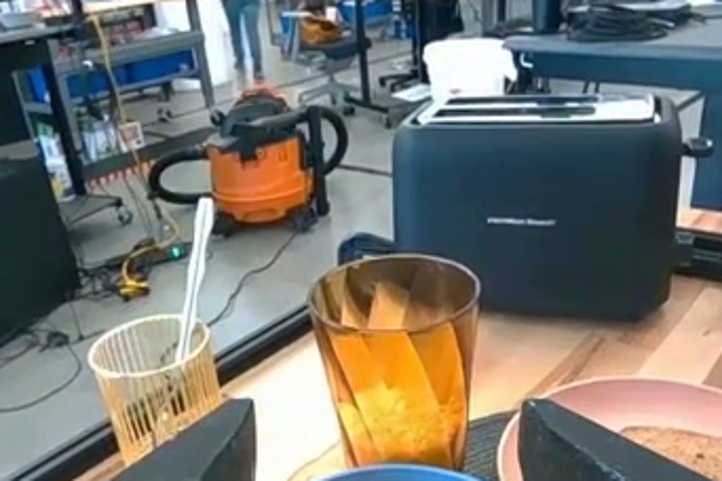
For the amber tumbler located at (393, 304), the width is 78 millimetres.
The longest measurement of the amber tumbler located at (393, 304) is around 116 millimetres.
